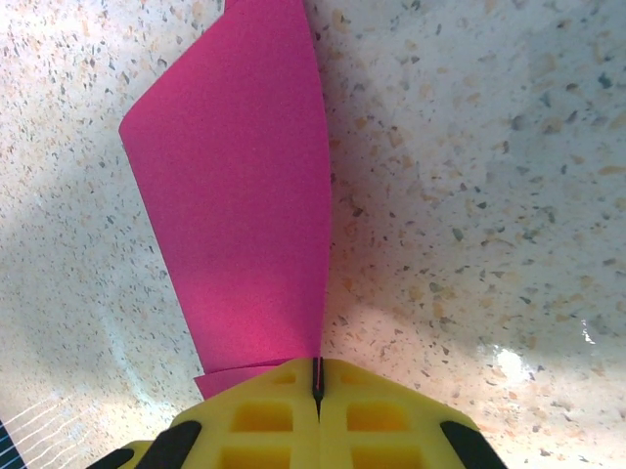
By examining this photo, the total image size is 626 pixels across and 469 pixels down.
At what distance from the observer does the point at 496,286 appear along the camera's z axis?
8.9 centimetres

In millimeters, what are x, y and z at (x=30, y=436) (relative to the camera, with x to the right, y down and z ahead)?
(-337, 235, 450)

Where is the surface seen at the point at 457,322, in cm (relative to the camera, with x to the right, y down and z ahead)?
(3.7, 2.2, 9.8)

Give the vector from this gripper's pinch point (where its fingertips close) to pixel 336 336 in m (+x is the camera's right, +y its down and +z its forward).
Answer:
(0.006, -0.003, 0.029)

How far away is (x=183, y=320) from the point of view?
0.560 feet

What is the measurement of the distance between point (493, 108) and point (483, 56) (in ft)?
0.034

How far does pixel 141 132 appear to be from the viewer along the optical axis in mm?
139

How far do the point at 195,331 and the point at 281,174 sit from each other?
0.297 ft

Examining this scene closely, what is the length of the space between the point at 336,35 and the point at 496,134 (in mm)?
43

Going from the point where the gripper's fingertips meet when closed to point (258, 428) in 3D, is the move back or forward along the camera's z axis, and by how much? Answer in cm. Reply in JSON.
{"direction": "back", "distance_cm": 2.3}

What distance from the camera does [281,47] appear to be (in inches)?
3.81

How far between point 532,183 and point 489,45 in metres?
0.029

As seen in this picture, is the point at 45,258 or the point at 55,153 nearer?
the point at 55,153

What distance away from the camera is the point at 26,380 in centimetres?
37.0

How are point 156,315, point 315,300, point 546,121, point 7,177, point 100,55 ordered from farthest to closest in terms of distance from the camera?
point 7,177, point 156,315, point 100,55, point 315,300, point 546,121

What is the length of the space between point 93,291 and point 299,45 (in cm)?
18.7

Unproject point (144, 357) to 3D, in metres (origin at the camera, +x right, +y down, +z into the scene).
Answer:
(-0.092, 0.064, 0.206)

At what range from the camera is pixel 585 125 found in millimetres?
70

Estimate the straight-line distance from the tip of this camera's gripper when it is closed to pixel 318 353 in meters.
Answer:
0.034

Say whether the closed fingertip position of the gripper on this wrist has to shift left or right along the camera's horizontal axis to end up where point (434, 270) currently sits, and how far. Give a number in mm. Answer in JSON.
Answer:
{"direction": "right", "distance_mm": 29}

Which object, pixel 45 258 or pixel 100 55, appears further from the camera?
pixel 45 258

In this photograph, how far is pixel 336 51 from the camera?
0.091 meters

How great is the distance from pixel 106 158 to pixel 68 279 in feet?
0.347

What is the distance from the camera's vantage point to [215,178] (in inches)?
4.97

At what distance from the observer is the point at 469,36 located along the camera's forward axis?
75 millimetres

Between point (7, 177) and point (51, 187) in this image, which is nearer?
point (51, 187)

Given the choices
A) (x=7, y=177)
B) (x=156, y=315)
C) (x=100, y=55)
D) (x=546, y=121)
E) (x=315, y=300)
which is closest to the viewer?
(x=546, y=121)
